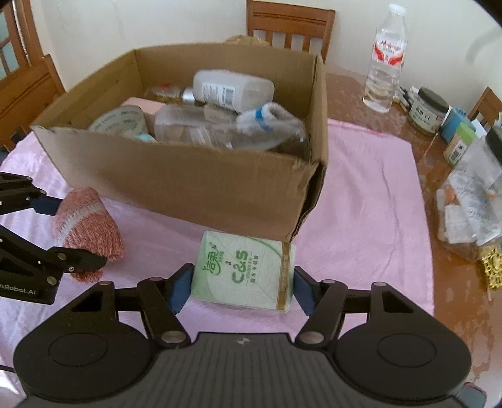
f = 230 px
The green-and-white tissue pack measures 5.3cm across.
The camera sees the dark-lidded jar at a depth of 29.0cm.
